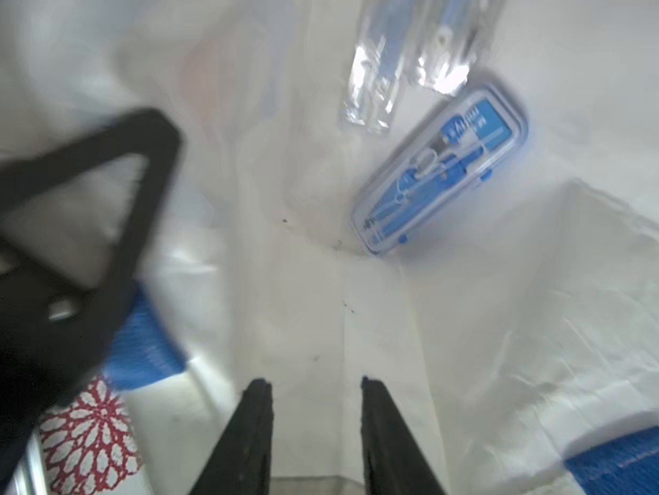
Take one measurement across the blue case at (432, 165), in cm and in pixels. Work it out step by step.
Physical size ≈ 5.0 cm
Edge pixels: (407, 141), (461, 193)
Size in pixels = √((461 - 407)² + (193 - 141)²) = 75 px
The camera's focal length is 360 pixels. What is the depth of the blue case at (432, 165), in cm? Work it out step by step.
Depth = focal length × physical size / size in pixels = 360 × 5.0 / 75 = 24.0 cm
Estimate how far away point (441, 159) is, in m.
0.245
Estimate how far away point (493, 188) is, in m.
0.253
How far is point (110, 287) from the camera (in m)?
0.116
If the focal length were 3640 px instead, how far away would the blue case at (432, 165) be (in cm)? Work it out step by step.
Depth = focal length × physical size / size in pixels = 3640 × 5.0 / 75 = 242.7 cm
